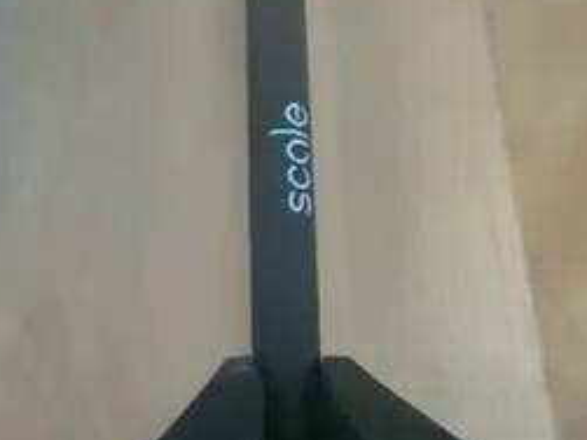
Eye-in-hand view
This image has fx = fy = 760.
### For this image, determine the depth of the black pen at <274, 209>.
9.6 cm

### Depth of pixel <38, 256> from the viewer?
12.3 cm

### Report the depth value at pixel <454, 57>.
14.5 cm

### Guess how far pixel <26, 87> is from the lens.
13.3 cm

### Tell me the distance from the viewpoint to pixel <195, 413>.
8.4 cm

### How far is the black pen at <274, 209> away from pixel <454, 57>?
6.5 cm

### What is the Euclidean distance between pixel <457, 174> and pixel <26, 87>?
7.7 cm

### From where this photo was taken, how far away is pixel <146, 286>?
12.3 cm

